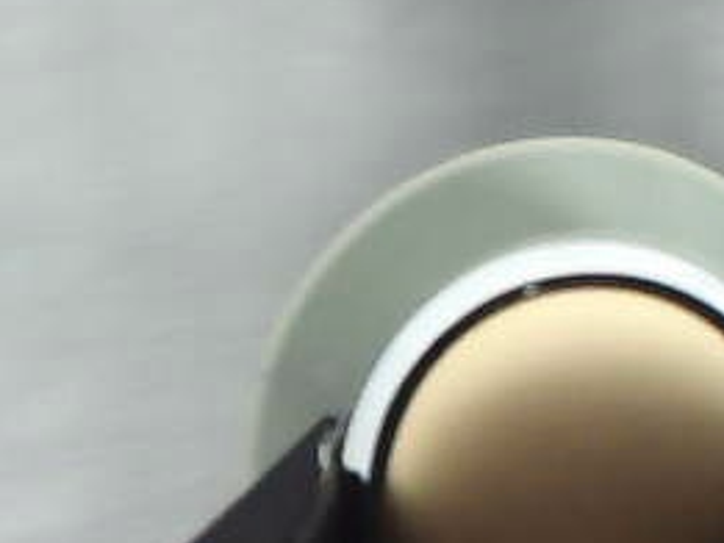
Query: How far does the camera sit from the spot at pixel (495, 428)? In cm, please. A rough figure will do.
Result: 11 cm.
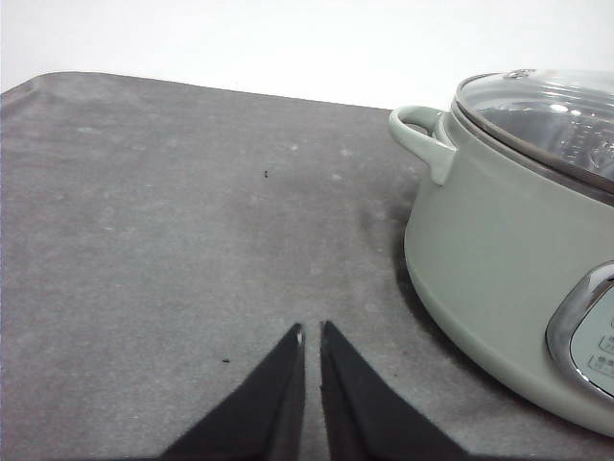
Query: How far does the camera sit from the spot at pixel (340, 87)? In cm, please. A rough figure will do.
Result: 72 cm.
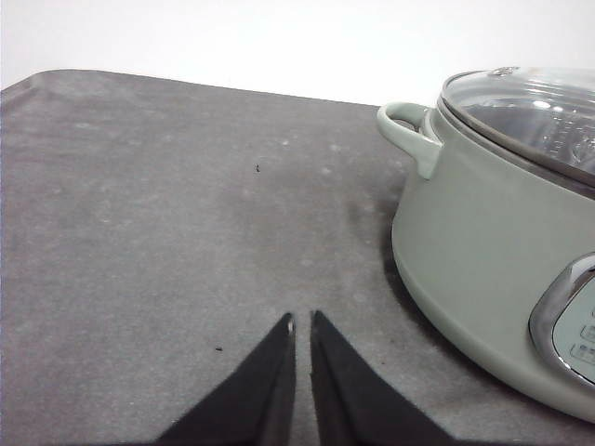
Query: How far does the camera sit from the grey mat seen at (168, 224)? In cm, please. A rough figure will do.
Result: 36 cm.
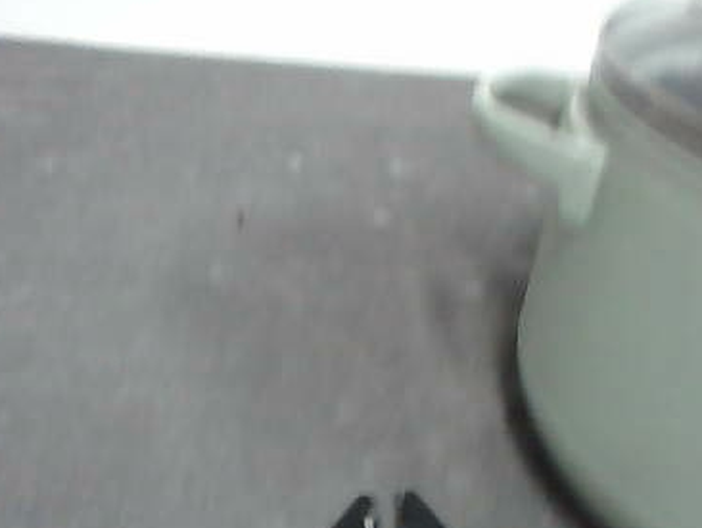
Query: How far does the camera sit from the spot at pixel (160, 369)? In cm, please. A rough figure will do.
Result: 35 cm.
